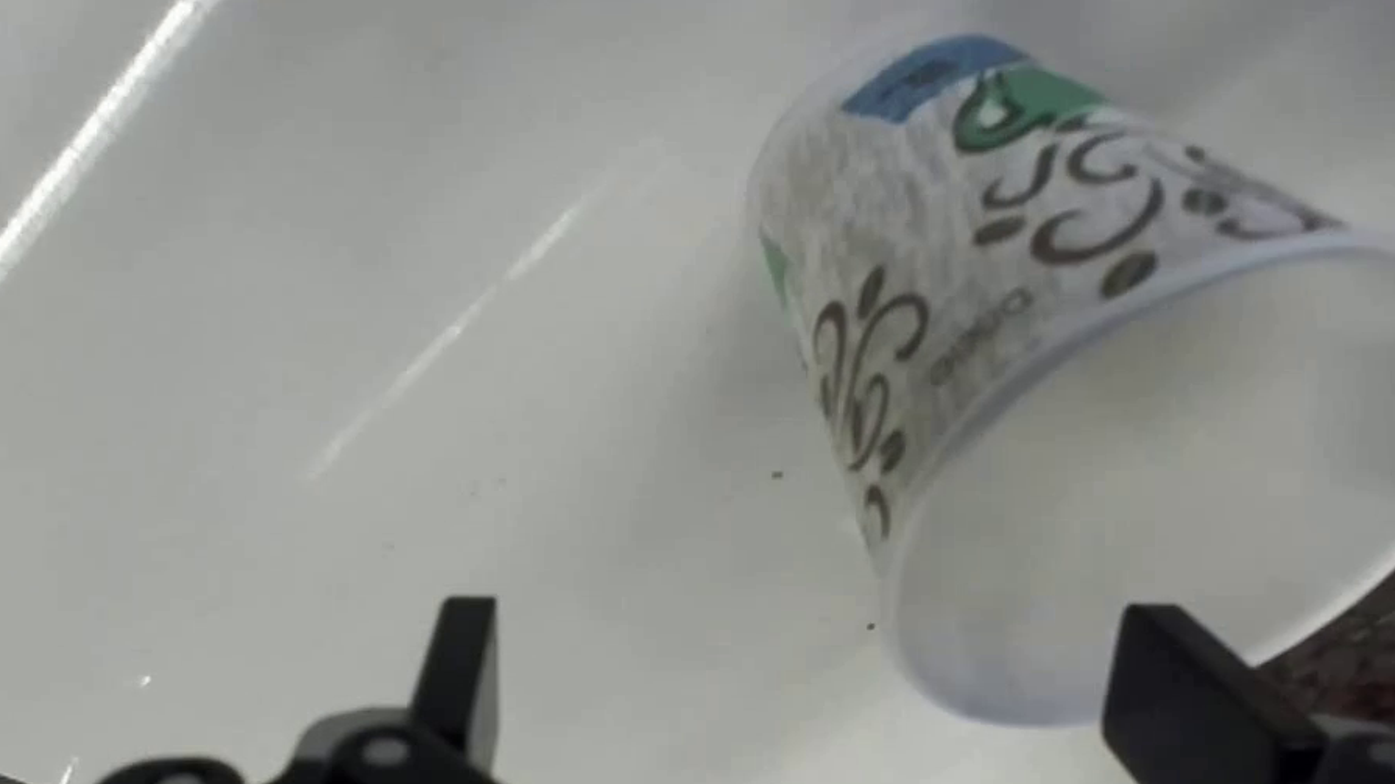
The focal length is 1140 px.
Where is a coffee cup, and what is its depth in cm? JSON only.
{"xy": [1063, 309], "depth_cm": 14.0}
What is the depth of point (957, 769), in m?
0.402
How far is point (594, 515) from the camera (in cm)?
29.3
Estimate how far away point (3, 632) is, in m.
0.284
